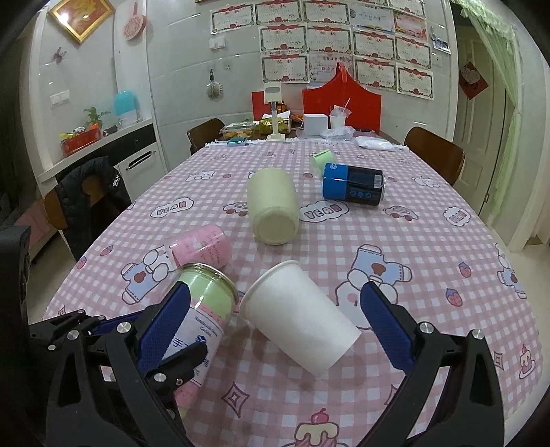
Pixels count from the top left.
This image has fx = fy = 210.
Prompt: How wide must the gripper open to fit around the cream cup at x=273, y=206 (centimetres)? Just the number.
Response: 7.0

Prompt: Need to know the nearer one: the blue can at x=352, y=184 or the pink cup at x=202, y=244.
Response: pink cup

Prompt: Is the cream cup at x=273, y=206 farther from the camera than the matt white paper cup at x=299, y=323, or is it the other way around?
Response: cream cup

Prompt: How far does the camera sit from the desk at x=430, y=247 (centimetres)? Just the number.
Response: 26.7

